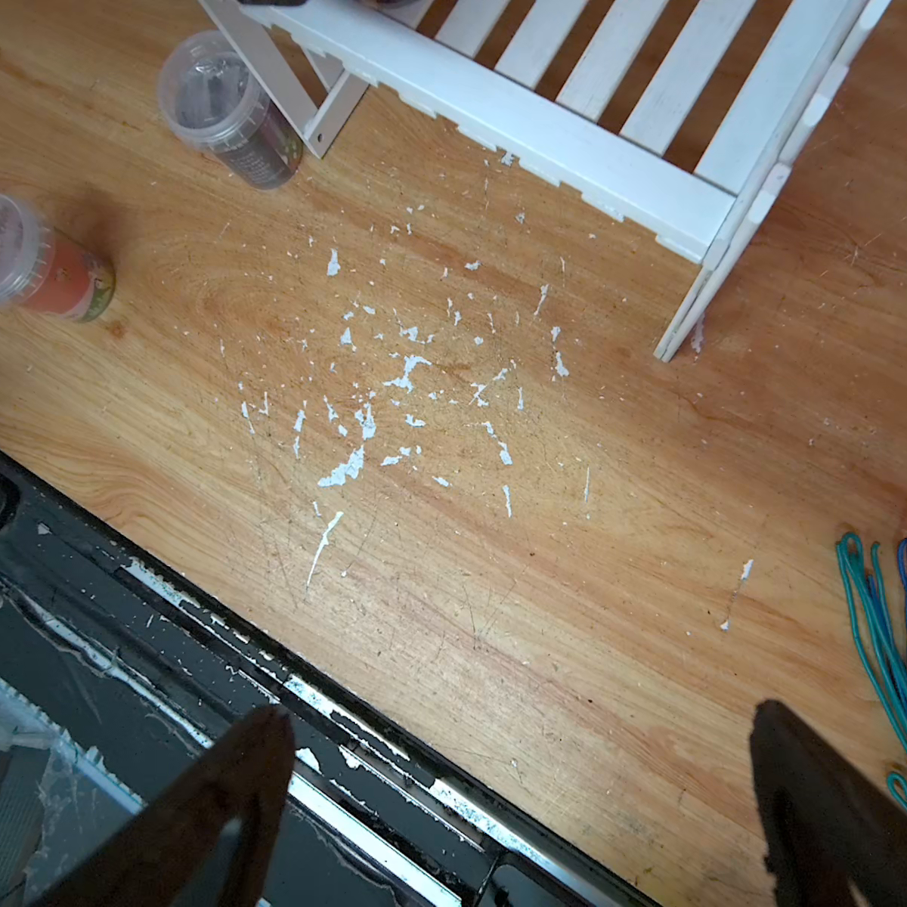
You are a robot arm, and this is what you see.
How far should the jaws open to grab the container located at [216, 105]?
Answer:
Probably around 5.7 centimeters.
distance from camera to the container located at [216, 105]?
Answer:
Around 32.2 centimeters.
